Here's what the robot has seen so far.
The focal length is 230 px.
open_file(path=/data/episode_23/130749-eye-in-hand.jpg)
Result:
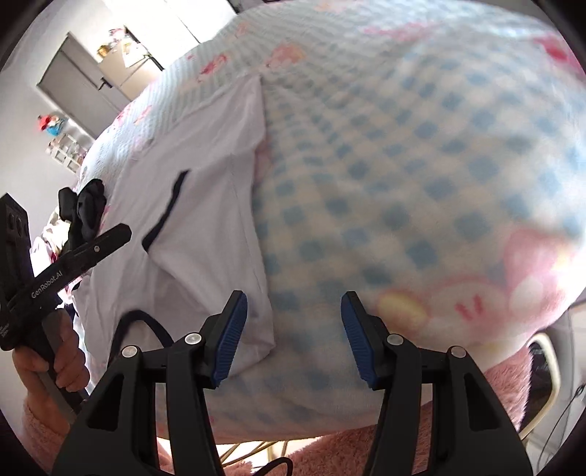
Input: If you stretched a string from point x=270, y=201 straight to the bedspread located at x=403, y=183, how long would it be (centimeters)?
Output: roughly 10.4 centimetres
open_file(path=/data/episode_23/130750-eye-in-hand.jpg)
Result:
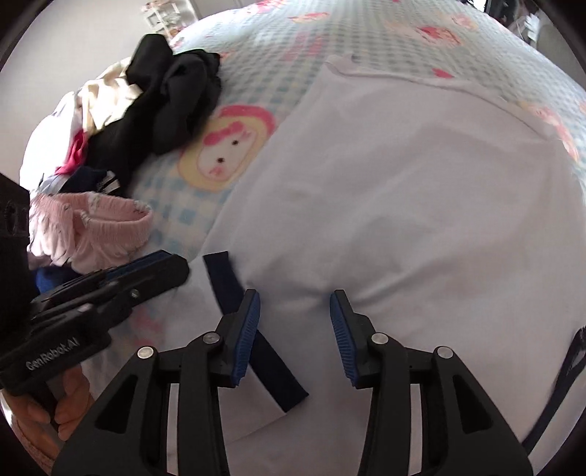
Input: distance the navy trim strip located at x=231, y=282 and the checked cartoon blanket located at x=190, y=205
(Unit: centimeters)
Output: roughly 8.8 centimetres
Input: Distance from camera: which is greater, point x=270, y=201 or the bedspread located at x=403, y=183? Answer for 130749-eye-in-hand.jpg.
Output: point x=270, y=201
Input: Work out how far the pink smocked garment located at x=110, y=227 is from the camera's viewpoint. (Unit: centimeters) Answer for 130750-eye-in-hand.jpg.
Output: roughly 14.0 centimetres
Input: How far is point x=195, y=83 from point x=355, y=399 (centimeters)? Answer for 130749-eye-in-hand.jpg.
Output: roughly 80.8 centimetres
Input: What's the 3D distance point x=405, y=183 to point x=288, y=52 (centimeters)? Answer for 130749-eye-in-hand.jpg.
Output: roughly 45.9 centimetres
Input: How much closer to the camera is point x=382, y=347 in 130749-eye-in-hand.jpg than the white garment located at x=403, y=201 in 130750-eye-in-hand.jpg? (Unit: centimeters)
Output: 6.4 centimetres
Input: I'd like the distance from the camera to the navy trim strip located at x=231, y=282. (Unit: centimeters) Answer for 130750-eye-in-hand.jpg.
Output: roughly 12.9 centimetres
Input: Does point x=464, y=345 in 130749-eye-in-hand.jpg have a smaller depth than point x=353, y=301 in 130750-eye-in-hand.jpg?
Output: yes
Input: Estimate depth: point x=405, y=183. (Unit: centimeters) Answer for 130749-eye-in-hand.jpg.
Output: roughly 12.9 centimetres
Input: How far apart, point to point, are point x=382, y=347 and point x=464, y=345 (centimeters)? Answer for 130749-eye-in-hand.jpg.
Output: roughly 4.7 centimetres
